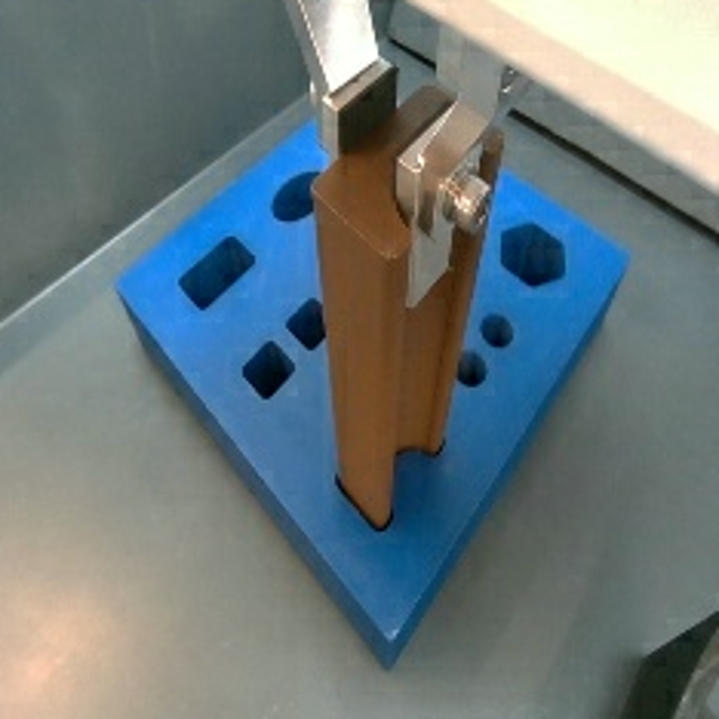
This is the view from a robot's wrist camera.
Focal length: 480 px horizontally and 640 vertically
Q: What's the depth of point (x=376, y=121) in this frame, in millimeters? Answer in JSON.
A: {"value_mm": 132}
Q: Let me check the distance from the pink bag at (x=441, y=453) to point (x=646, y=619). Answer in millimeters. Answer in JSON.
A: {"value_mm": null}
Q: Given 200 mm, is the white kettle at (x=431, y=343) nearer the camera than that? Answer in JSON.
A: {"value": null}
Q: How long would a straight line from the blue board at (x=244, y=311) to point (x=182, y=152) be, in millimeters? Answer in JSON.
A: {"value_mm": 186}
